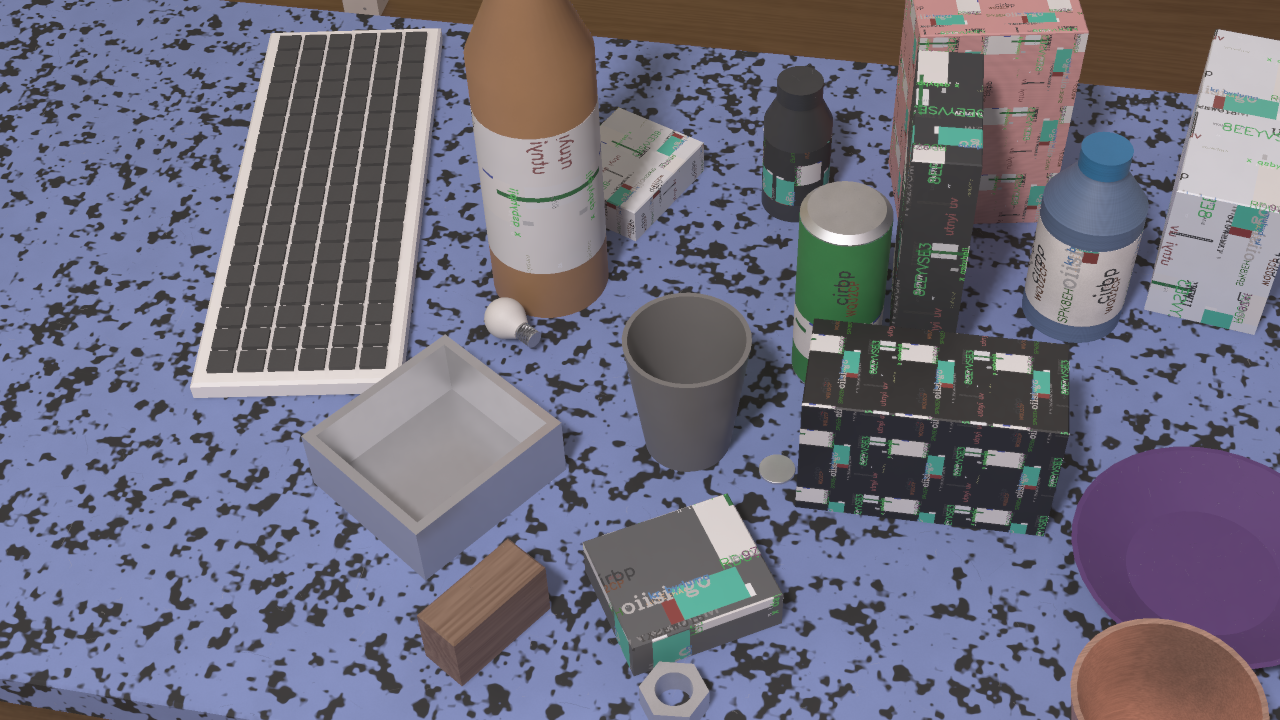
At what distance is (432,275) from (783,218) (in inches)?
9.42

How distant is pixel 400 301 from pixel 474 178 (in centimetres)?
13.9

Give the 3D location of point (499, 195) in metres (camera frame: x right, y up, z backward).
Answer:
(-0.085, 0.100, -1.018)

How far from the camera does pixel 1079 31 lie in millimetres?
1016

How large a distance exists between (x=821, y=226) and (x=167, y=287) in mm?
450

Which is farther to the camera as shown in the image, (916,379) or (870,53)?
(870,53)

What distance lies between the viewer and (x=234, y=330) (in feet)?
3.489

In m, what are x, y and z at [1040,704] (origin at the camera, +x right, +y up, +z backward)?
(0.211, -0.182, -0.886)

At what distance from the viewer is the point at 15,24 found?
1317mm

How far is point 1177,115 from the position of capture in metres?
1.203

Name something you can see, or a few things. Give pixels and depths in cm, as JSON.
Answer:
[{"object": "plate", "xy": [1187, 545], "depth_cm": 94.7}, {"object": "box", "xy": [933, 426], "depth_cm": 90.4}]

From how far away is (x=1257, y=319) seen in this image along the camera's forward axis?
3.436 ft

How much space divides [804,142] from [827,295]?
0.157 m

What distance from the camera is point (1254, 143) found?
3.365ft

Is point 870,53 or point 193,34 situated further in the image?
point 870,53

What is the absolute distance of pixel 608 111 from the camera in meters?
1.224

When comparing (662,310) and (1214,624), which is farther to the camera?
(662,310)

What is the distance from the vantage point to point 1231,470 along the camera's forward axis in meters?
0.964
